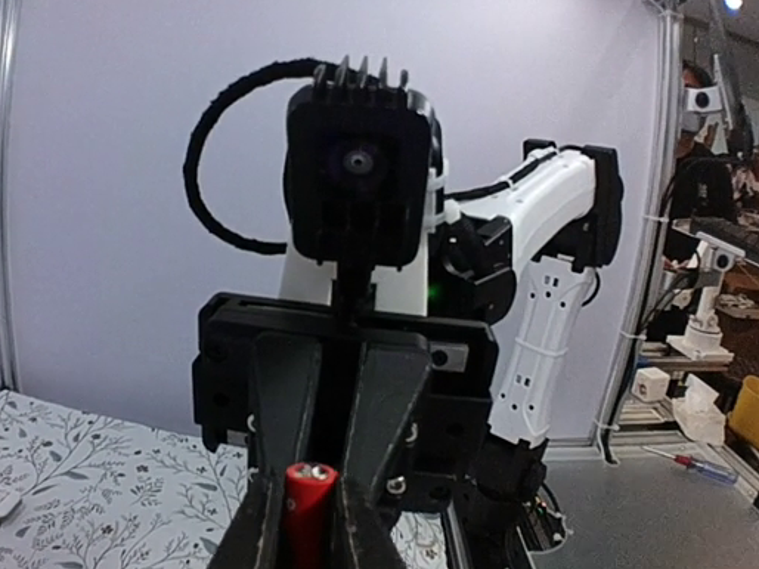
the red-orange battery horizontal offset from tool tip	Right 0.1 centimetres
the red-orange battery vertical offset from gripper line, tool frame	Up 0.9 centimetres
